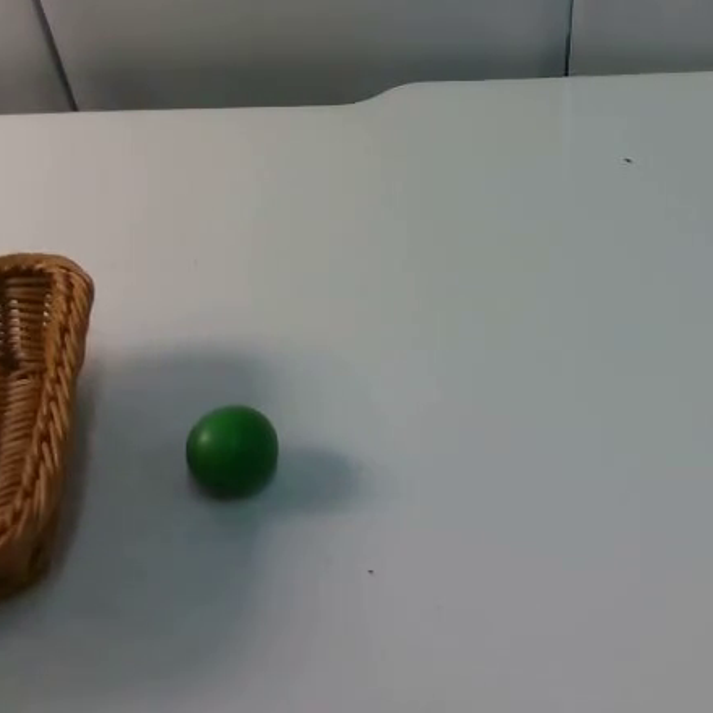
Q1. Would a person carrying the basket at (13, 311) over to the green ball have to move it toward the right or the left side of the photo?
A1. Right.

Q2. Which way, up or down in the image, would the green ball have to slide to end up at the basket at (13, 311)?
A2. Up.

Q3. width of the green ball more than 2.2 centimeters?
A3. Yes.

